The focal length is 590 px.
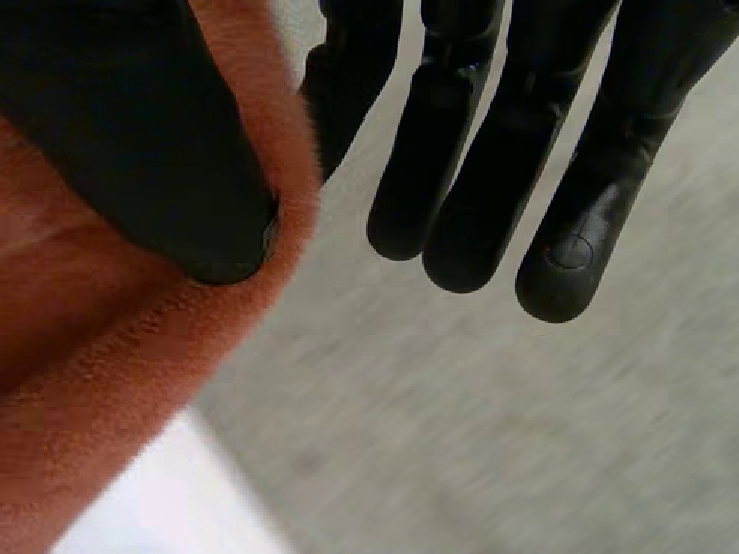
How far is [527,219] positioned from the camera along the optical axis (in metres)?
0.599

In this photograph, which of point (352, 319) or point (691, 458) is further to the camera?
point (352, 319)

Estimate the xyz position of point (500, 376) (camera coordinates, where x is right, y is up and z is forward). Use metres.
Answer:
(0.129, -0.098, 0.578)

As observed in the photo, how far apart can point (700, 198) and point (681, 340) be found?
13.7 centimetres

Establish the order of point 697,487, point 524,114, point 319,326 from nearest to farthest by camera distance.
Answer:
point 524,114
point 697,487
point 319,326

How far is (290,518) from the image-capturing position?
60.4cm

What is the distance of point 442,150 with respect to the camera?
0.135 meters

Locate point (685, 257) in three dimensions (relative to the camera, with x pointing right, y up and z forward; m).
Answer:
(0.299, 0.018, 0.556)

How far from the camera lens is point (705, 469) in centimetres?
52.1

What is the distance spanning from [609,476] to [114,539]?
0.423m

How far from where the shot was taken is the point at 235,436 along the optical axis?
0.634m

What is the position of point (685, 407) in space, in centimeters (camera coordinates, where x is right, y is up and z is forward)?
(29.1, -12.0, 53.4)

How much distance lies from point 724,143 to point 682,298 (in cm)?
15.5

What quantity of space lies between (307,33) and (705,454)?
0.603 metres

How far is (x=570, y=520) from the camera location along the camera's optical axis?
0.540m

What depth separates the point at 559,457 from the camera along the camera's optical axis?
55.2 cm

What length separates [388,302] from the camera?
2.027 ft

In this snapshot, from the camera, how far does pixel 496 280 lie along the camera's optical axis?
59.5cm

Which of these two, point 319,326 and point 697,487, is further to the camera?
point 319,326

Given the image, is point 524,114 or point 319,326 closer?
point 524,114

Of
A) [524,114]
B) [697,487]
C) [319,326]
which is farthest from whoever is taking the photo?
[319,326]

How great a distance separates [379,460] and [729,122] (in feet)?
1.555

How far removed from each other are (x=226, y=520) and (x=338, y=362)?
188 millimetres
